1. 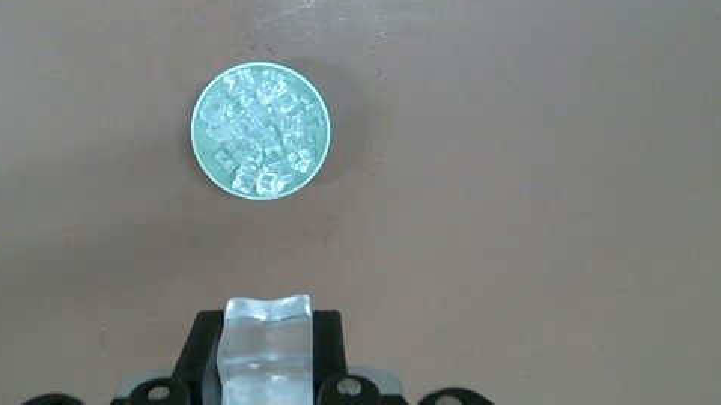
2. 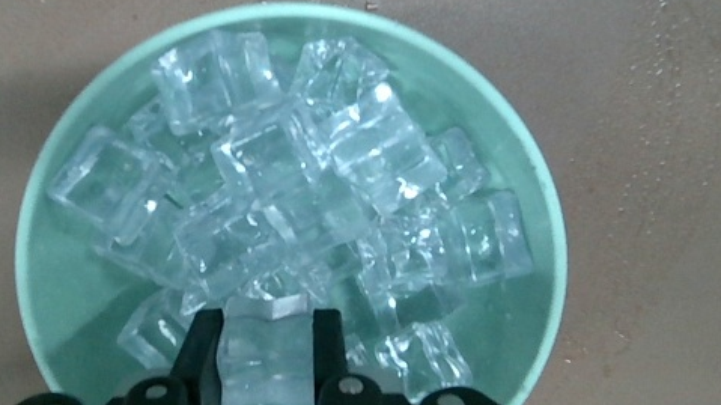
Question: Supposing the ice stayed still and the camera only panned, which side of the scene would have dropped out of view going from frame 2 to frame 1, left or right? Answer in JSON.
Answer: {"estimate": "left"}

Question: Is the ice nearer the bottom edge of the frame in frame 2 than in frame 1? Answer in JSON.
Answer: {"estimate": "no"}

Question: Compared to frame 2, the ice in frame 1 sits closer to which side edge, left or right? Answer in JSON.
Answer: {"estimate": "left"}

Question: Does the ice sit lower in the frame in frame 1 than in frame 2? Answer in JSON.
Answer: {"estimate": "yes"}

